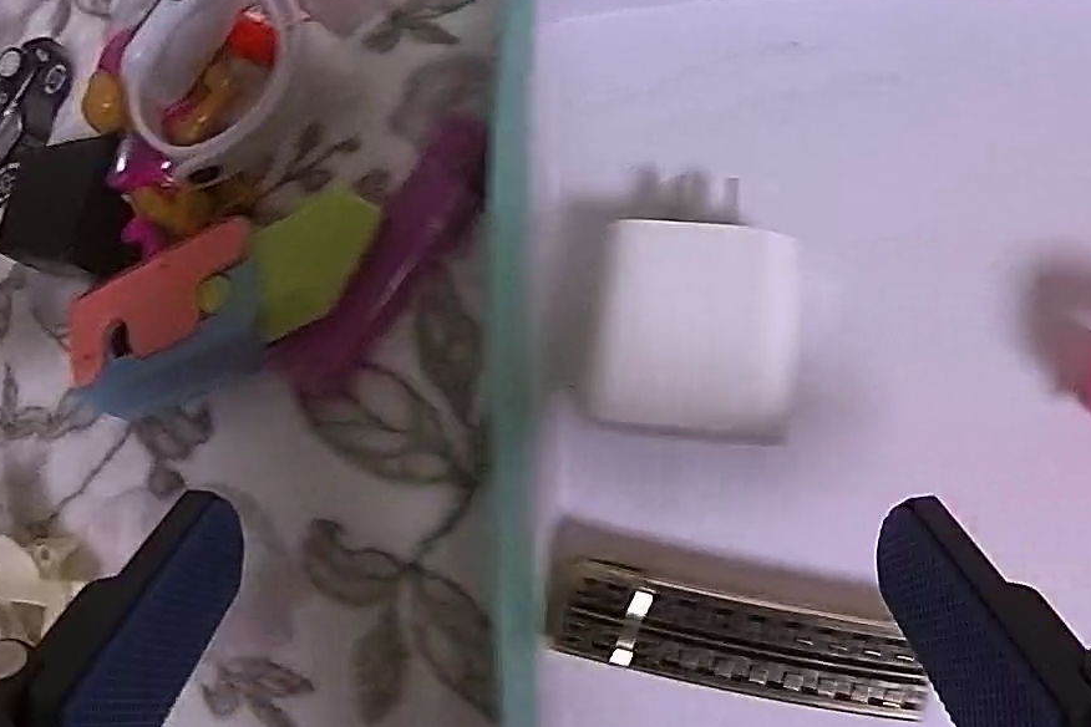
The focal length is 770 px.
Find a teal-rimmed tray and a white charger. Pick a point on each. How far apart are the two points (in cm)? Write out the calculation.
Teal-rimmed tray: pixel (516, 268), depth ≈ 16.2 cm
White charger: pixel (694, 331), depth ≈ 14.6 cm
Difference across the image ≈ 3.7 cm
Depth difference = 16.2 - 14.6 = 1.6 cm
Total distance = sqrt(difference across the image^2 + depth difference^2) = sqrt(3.7^2 + 1.6^2) = 4.0 cm
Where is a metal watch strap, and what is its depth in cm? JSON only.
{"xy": [737, 635], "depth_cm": 13.7}
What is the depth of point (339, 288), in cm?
17.9
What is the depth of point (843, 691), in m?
0.13
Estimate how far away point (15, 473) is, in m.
0.20
